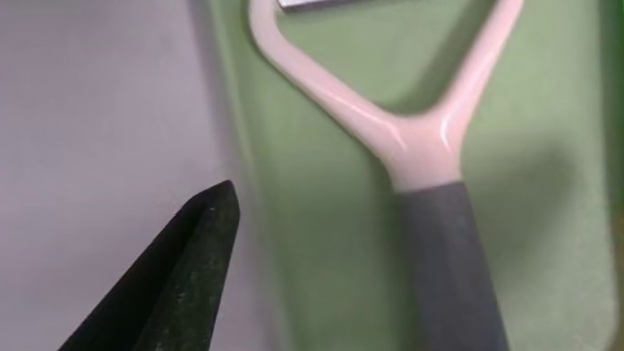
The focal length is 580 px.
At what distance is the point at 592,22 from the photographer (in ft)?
0.480

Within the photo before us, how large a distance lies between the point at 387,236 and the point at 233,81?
0.057 meters

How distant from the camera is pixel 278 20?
151 mm

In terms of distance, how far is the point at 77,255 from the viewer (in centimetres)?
16.1

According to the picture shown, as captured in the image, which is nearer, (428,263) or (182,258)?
(182,258)

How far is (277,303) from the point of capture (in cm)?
15.6

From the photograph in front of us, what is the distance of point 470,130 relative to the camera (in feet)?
0.492

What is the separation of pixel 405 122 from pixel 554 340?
0.242 ft

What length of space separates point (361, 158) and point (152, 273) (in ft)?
0.231

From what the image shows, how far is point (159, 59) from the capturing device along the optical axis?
157 millimetres

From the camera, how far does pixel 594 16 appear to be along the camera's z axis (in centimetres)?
14.6

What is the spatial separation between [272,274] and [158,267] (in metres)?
0.061

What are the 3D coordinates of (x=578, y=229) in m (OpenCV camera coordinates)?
(0.073, 0.015, 0.148)

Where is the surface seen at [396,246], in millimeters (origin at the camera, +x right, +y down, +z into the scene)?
(23, 19, 152)

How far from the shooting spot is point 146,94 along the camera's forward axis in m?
0.158

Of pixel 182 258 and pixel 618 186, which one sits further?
pixel 618 186
